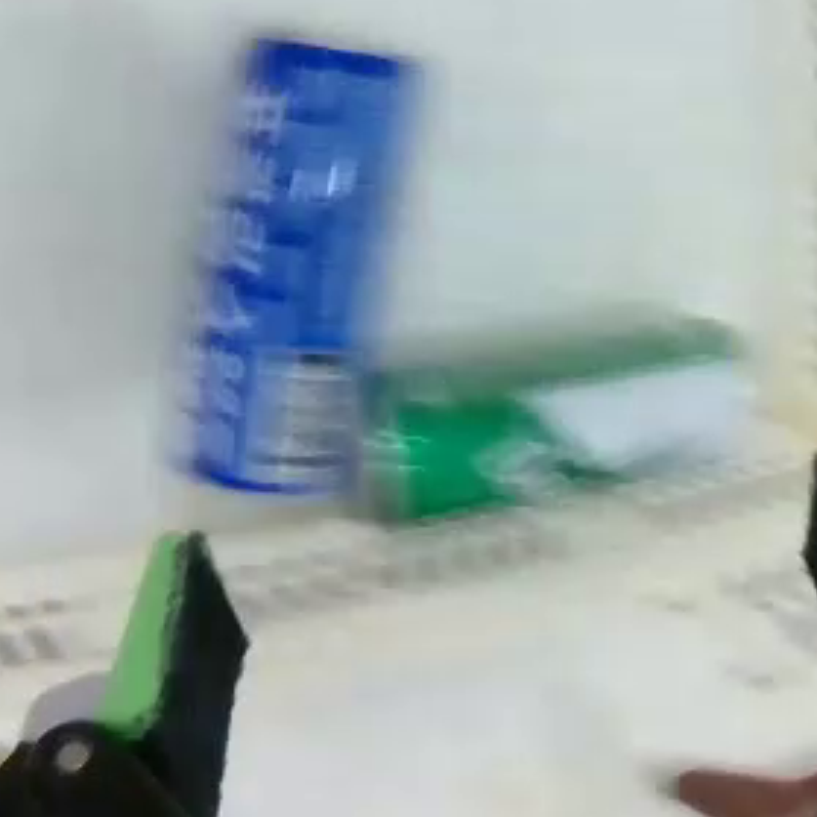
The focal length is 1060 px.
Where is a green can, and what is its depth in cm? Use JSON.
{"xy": [549, 408], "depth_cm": 32.6}
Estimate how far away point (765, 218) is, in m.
0.394
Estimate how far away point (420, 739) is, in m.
0.233
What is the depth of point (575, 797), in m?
0.205
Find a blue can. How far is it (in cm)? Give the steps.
Pixel: (294, 267)
Opposite edges: (260, 493), (327, 47)
Size in pixels = √((327 − 260)² + (493 − 47)²) = 451 px
Actual size ≈ 12.7 cm
Depth = focal length × actual size / size in pixels = 1060 × 12.7 / 451 = 29.8 cm
